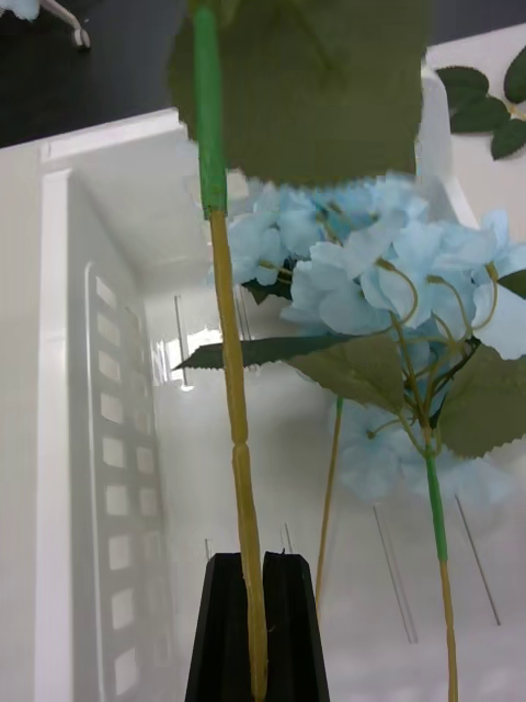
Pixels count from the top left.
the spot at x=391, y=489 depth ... 26.9 cm
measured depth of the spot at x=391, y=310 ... 19.8 cm
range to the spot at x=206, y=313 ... 33.0 cm
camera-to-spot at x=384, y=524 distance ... 26.3 cm
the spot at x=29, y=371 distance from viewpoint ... 33.4 cm
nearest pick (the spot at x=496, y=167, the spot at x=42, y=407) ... The spot at x=42, y=407
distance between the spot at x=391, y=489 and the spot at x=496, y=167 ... 28.9 cm
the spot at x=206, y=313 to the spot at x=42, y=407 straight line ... 15.3 cm
